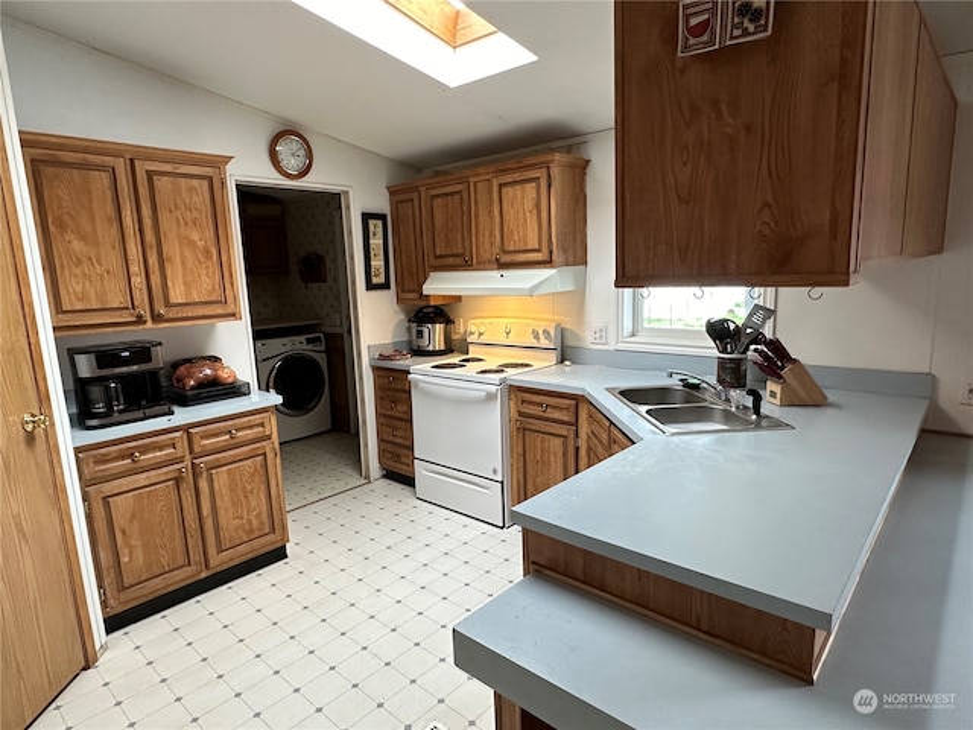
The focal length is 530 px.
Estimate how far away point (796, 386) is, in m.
2.08
